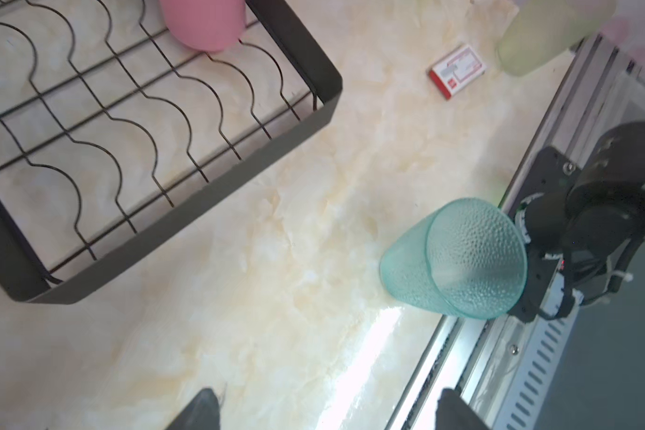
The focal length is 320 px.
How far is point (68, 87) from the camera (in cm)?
28.1
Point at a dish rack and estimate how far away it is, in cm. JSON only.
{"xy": [81, 134], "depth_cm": 27.6}
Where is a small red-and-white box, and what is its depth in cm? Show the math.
Pixel: (460, 67)
Opposite edges: (446, 56), (467, 84)
Size in pixels = √((467 − 446)² + (84 − 56)²) = 35 px
True size ≈ 4.1 cm
Depth = focal length × true size / size in pixels = 320 × 4.1 / 35 = 37.5 cm
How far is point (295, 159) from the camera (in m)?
0.33
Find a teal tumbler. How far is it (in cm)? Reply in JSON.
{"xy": [428, 270], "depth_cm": 21.2}
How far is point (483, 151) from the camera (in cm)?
38.0
